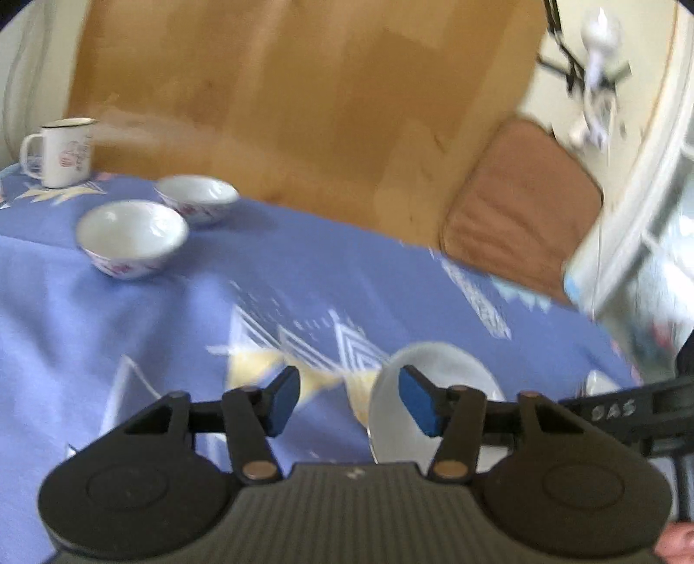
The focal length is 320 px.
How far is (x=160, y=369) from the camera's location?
0.162 metres

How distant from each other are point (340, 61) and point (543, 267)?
0.584 meters

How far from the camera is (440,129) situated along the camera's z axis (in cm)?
46.6

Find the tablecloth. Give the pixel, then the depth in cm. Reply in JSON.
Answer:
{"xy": [303, 269], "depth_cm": 31.3}

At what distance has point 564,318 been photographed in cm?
49.5

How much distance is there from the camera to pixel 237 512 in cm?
4.5

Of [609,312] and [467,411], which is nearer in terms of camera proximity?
[467,411]

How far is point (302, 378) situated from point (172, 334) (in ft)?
0.301

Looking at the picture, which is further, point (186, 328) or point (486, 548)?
point (186, 328)

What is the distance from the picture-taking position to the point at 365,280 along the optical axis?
1.116 ft

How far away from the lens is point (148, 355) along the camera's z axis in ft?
0.538

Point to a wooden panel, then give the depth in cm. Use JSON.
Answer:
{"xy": [303, 100], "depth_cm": 41.4}

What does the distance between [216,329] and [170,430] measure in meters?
0.147

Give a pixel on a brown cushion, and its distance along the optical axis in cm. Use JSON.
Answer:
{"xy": [520, 203], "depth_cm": 54.7}

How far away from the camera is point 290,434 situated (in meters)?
0.167

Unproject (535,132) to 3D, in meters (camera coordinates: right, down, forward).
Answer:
(0.326, -0.300, 0.463)

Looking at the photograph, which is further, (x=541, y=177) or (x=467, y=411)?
(x=541, y=177)

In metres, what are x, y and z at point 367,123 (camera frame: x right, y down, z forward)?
(0.020, -0.270, 0.450)

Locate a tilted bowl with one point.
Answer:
(433, 369)

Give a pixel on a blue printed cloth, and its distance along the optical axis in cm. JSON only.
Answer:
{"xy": [129, 313], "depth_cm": 18.3}

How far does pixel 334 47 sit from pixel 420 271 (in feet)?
1.157

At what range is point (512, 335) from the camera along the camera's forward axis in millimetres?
360
